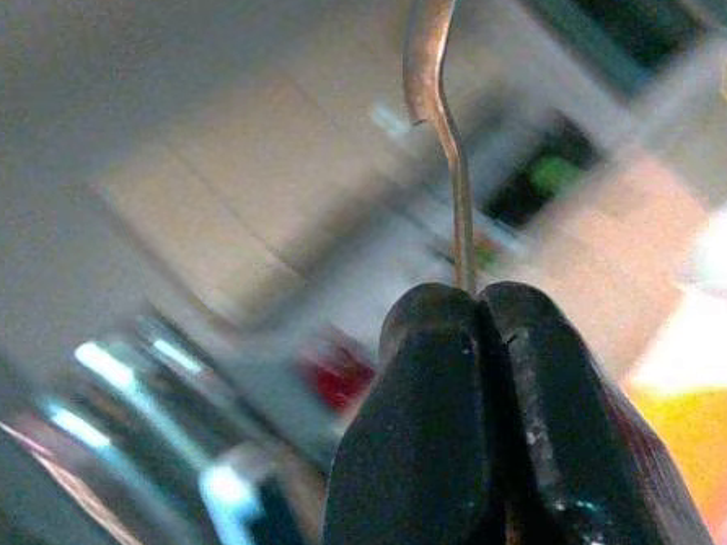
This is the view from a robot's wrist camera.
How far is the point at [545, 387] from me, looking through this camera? ~7cm
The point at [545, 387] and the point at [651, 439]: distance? ~1cm
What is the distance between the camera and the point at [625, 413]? ~6cm
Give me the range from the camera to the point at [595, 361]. ~7cm
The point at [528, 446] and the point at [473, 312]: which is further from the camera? the point at [473, 312]
